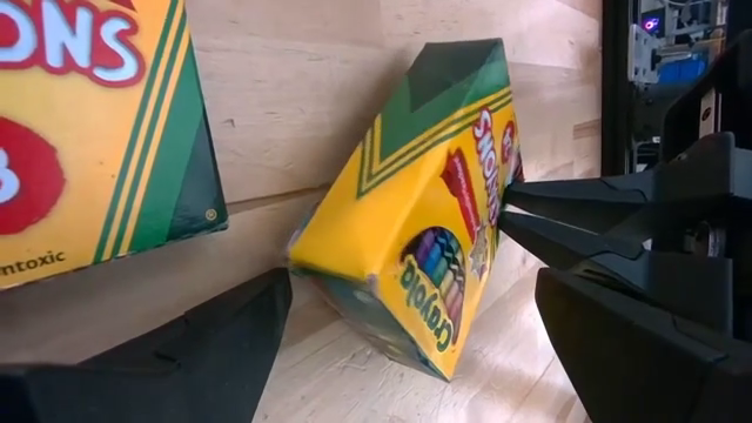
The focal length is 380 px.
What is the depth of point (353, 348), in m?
0.132
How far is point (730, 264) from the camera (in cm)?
12.2
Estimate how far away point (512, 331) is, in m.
0.235
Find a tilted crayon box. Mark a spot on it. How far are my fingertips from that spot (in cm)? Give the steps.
Where the fingertips would meet: at (414, 281), depth ≈ 11.0 cm
Tilted crayon box: at (418, 223), depth ≈ 10.0 cm
Ahead = object depth - fingertip depth = 10.0 - 11.0 = -1.0 cm
Right of the fingertips ≈ 0.0 cm
Down from the fingertips ≈ -1.7 cm
Straight-line distance = sqrt(ahead^2 + right^2 + down^2) = sqrt((-1.0)^2 + 0.0^2 + (-1.7)^2) = 2.0 cm
